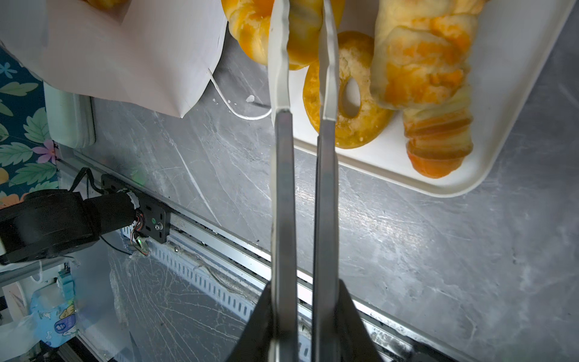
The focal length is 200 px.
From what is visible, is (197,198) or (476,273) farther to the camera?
(197,198)

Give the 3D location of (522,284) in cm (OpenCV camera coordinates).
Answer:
(20.4, 9.6, 18.8)

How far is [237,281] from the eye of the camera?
1.071 ft

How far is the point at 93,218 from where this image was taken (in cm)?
32.0

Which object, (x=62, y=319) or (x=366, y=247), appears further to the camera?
(x=62, y=319)

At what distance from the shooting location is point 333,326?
73 millimetres

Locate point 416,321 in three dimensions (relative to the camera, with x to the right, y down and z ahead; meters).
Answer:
(0.129, 0.156, 0.231)

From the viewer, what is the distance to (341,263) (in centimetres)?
25.5

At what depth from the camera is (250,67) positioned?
260 millimetres

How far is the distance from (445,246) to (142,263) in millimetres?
541

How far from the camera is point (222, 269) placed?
336mm

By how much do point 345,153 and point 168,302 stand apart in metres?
0.452

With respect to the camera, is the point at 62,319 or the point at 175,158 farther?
the point at 62,319

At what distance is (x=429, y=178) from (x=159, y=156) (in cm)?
41.0

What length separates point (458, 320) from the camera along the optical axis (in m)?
0.214

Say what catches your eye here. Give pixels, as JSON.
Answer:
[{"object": "ring doughnut", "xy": [347, 122]}, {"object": "fluted ring cake", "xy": [260, 28]}]

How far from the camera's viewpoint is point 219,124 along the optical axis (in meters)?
0.295

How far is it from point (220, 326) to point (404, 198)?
0.369 m
